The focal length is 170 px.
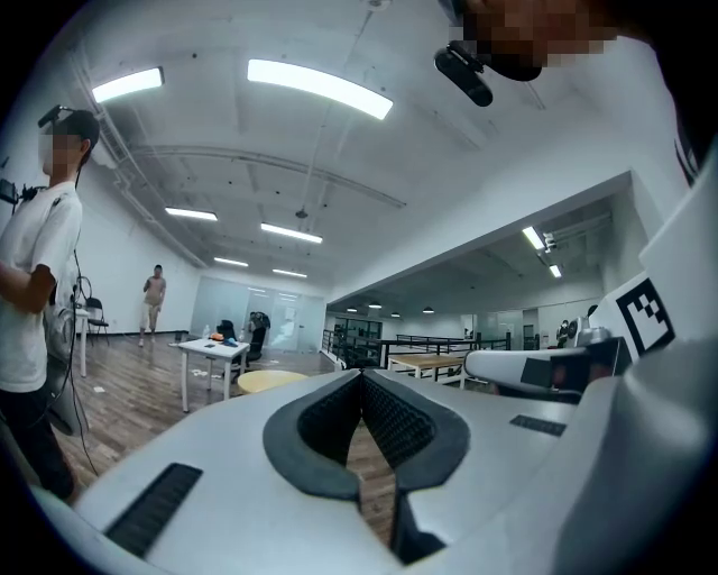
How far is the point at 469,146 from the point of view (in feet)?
5.296

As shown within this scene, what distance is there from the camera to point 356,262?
15.591 feet

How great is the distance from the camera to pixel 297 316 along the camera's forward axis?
6.596 meters

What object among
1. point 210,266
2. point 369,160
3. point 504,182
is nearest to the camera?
point 504,182

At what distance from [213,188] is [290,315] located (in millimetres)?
5011

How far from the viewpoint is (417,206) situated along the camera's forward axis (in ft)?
8.350

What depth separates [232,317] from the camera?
18.470ft

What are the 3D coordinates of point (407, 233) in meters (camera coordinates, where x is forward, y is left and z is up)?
(2.716, -0.792, 0.918)

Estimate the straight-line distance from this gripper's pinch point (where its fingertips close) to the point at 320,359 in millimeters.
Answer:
5957

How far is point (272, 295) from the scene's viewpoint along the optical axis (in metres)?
6.326

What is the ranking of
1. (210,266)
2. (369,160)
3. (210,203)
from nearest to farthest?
(369,160), (210,203), (210,266)

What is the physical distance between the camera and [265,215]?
12.741 ft

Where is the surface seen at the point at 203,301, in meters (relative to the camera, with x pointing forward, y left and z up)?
(5.210, 6.085, -0.534)

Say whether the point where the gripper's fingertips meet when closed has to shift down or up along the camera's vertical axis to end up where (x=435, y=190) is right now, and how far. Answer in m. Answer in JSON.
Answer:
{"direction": "up", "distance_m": 1.488}

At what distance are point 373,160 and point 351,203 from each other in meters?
1.259

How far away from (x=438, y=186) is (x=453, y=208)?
1.780 ft

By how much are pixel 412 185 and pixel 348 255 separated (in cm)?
336.7

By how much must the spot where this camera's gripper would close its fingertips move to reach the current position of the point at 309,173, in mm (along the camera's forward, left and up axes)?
(1847, 689, 1571)

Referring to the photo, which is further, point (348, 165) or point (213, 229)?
point (213, 229)

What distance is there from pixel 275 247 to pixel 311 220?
2.591 m

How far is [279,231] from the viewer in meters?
3.027

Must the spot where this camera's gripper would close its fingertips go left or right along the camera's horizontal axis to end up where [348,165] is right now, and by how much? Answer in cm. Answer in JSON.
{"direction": "left", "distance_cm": 19.3}

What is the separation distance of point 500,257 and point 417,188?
12.453ft

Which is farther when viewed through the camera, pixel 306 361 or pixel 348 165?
pixel 306 361

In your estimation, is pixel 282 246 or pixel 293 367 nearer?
pixel 293 367

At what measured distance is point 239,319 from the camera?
5.717 m

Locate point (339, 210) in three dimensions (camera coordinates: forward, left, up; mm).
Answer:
(3590, 472, 1729)
